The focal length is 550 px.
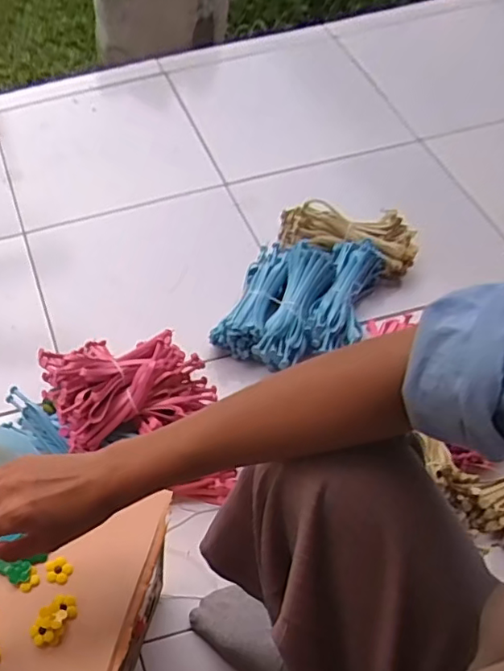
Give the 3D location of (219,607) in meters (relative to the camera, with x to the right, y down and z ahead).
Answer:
(-0.033, 0.333, 0.622)

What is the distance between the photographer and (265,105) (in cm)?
148.0

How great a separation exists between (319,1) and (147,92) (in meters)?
0.84

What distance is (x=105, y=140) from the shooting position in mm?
1249

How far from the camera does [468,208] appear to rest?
1.35 m

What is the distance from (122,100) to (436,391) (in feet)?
3.89

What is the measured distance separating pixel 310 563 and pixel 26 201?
1.07m

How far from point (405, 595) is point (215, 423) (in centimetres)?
17.0

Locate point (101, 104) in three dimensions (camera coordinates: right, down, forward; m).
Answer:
(-0.332, -0.444, 1.301)

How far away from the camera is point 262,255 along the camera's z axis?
39.19 inches

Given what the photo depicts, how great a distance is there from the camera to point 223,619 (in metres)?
0.60

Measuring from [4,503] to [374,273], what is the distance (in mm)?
777

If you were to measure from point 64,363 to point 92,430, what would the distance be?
0.10 m

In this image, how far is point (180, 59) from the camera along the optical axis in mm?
1369

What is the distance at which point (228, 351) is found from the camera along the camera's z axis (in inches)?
35.03

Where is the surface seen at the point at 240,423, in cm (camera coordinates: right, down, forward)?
(-0.9, 6.1, 36.7)

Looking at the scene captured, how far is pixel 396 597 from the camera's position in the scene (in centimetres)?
36.2

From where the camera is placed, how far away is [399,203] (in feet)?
4.32
